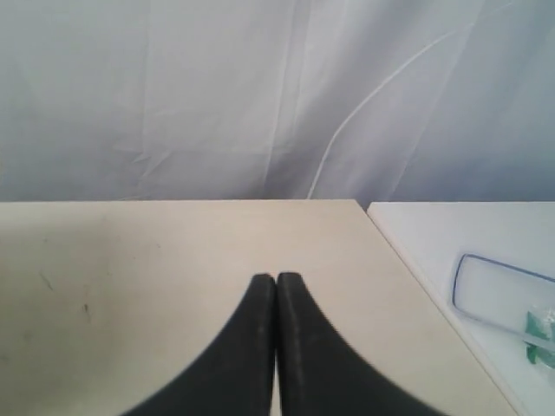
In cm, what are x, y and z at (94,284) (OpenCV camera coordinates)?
(-20.2, 10.5, 47.8)

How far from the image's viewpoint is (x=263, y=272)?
574 mm

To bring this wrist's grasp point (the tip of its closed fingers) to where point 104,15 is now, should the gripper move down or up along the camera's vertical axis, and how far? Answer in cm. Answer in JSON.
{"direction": "up", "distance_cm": 25.3}

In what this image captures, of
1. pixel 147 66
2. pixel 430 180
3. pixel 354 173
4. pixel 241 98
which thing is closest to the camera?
pixel 147 66

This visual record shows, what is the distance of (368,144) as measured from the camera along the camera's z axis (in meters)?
0.799

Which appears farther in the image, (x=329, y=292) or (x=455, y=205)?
(x=455, y=205)

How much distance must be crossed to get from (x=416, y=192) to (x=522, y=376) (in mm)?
460

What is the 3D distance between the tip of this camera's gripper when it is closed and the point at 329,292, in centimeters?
45.3

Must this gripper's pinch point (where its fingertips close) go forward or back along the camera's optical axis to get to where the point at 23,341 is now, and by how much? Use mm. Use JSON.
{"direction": "forward", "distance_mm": 287}

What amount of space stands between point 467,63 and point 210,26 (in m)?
0.442

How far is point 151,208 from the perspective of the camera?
60.5cm

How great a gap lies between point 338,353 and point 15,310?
17.92 inches

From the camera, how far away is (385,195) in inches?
35.27

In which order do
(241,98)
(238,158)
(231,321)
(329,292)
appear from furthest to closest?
(238,158)
(241,98)
(329,292)
(231,321)

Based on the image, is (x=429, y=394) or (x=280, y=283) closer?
(x=280, y=283)

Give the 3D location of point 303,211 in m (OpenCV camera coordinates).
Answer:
(0.044, 0.034, 0.689)

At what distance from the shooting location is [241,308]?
0.311 feet

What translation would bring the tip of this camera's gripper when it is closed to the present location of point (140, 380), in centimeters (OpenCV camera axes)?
(-12.7, 14.7, 28.5)

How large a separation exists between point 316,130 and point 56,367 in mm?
518

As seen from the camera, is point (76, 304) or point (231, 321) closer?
point (231, 321)

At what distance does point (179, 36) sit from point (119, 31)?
0.250ft

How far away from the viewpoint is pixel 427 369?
19.54 inches

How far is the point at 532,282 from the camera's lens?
0.653 metres

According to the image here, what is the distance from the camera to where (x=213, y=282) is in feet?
1.716

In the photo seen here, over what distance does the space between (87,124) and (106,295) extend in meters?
0.286

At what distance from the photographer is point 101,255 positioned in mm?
513

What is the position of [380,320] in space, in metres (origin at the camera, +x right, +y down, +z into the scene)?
(0.130, 0.164, 0.539)
